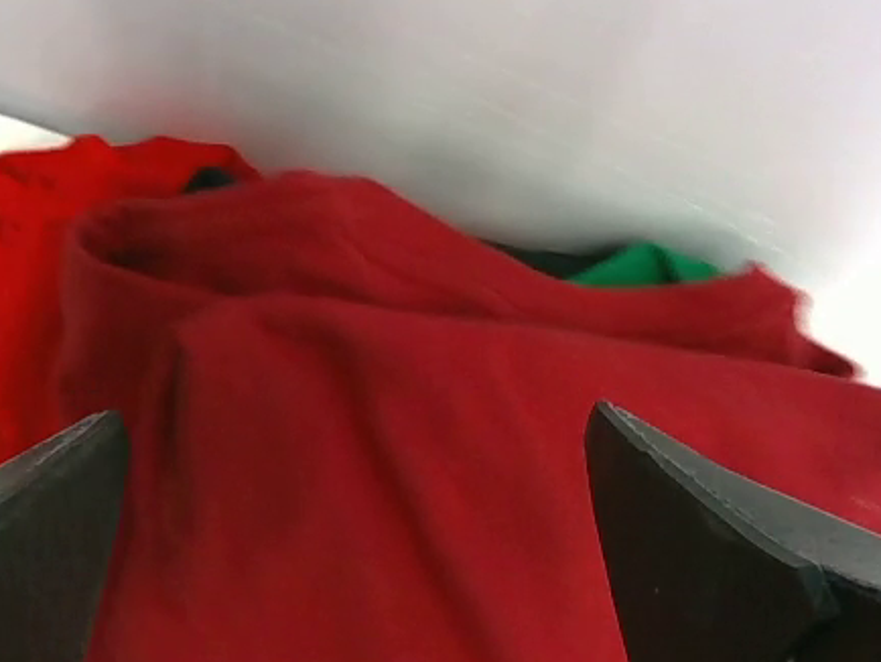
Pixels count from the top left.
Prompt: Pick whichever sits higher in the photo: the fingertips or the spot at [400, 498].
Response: the fingertips

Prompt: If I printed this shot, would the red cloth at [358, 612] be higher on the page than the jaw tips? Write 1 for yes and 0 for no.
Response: 0

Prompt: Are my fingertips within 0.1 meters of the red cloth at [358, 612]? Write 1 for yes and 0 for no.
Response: 1

